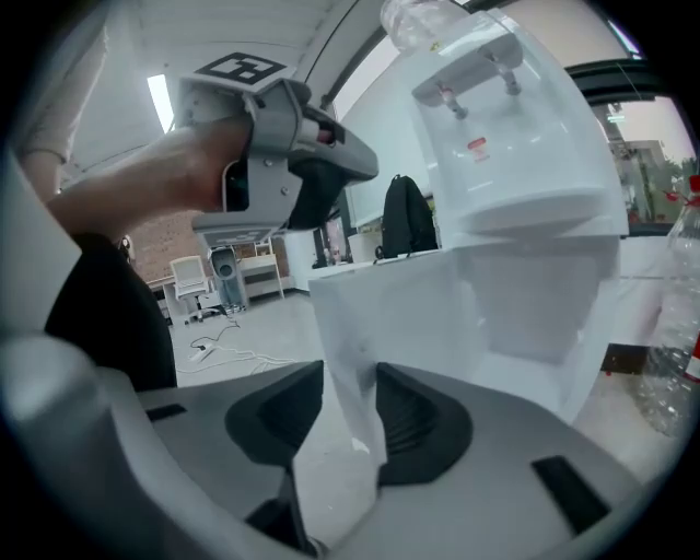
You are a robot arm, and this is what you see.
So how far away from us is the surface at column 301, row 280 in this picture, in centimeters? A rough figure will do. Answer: 255 centimeters
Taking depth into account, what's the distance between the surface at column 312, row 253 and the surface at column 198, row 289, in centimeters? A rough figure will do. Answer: 181 centimeters
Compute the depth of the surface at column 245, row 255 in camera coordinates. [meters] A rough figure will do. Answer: 2.70 meters
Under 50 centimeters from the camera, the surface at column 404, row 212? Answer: no
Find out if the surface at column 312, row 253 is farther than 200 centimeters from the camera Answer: yes
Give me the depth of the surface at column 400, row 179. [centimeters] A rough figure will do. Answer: 88 centimeters
